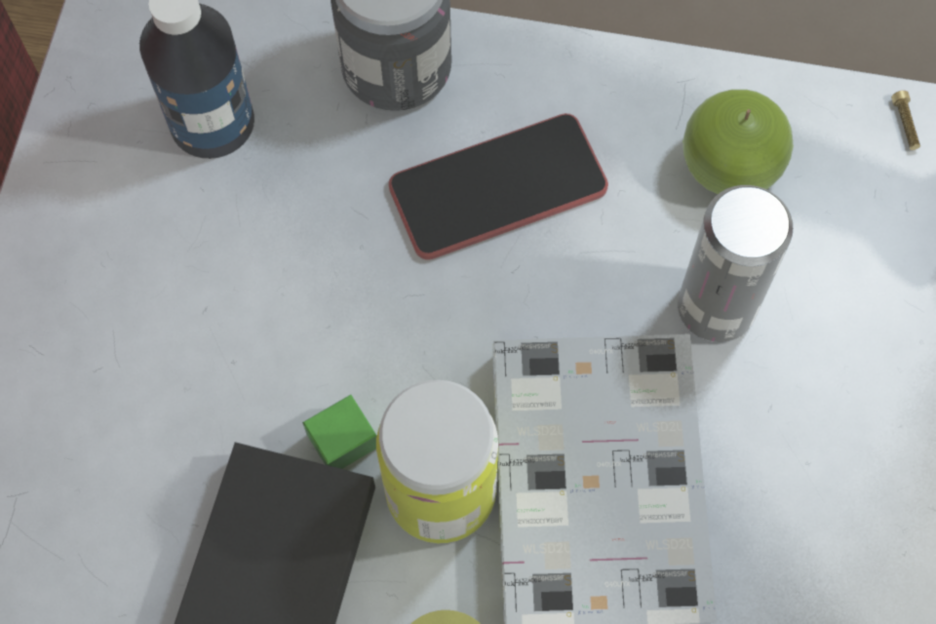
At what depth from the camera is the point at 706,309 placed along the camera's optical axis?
3.141ft

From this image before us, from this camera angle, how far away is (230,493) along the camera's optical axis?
938 mm

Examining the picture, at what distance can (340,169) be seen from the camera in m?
1.05

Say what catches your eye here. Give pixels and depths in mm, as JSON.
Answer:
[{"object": "phone", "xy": [497, 185], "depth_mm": 1039}, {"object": "can", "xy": [734, 262], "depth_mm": 883}]

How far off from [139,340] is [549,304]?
276 millimetres

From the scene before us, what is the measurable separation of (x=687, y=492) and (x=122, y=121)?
1.561ft

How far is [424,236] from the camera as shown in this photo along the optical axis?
1.02 meters

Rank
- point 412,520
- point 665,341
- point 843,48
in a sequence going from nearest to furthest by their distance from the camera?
point 412,520, point 665,341, point 843,48

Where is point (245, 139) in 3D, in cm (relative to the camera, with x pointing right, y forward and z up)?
(-15.7, 105.9, 12.1)

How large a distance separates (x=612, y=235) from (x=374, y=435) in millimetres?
221

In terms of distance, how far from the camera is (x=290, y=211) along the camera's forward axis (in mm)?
1041

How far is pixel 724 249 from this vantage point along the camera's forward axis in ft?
2.90

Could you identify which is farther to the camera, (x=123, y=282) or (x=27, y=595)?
(x=123, y=282)

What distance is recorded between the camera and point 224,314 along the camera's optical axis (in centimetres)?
101.3

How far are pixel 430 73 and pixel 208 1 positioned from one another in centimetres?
19.1

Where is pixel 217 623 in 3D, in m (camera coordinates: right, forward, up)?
(-0.151, 0.908, -0.188)

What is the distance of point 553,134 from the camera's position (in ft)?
3.46

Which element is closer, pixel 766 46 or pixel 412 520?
pixel 412 520
